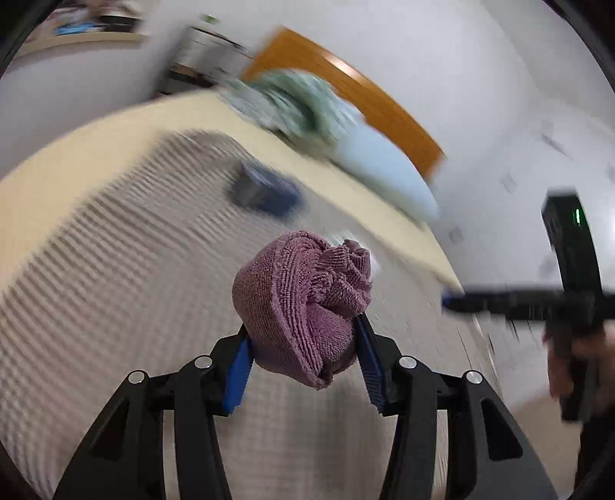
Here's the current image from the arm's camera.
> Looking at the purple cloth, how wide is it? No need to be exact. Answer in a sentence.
The breadth of the purple cloth is about 6 centimetres.
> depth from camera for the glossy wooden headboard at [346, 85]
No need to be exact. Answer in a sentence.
The glossy wooden headboard at [346, 85] has a depth from the camera of 136 centimetres.
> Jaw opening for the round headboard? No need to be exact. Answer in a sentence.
I can't spot any round headboard.
